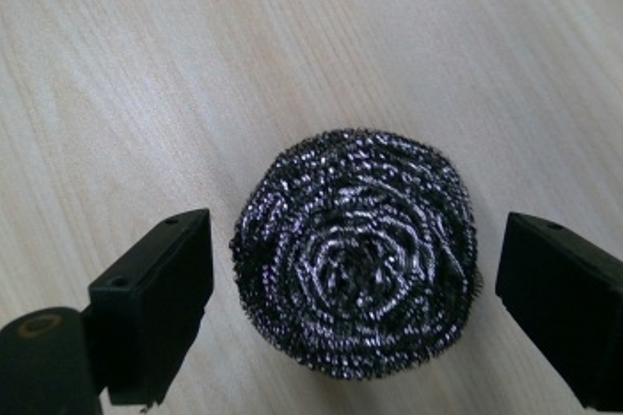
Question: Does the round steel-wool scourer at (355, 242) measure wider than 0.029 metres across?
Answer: yes

